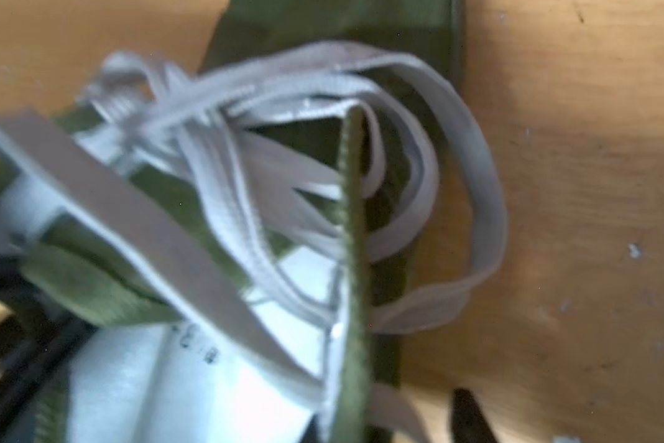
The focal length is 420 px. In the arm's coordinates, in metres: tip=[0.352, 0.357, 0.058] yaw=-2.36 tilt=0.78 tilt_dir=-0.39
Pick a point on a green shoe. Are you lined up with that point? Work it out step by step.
Green shoe: at (211, 206)
Spot straight below the gripper: (435, 376)
Error right in the picture ≈ -0.033 m
Error up in the picture ≈ 0.042 m
Picture right, in the arm's axes = (cos(yaw), sin(yaw)) = (cos(-2.36), sin(-2.36)) = (-0.710, -0.704)
Picture up, in the arm's axes = (-sin(yaw), cos(yaw)) = (0.704, -0.710)
Move = error right * picture right + error up * picture up = -0.033 * (-0.710, -0.704) + 0.042 * (0.704, -0.710) = (0.053, -0.007) m
New position = tip + move = (0.352, 0.357) + (0.053, -0.007) = (0.405, 0.350) m
Distance to move = sqrt(0.053^2 + (-0.007)^2) = 0.053 m
Lined up (within 0.02 m)? 0.053 >= 0.02, so no
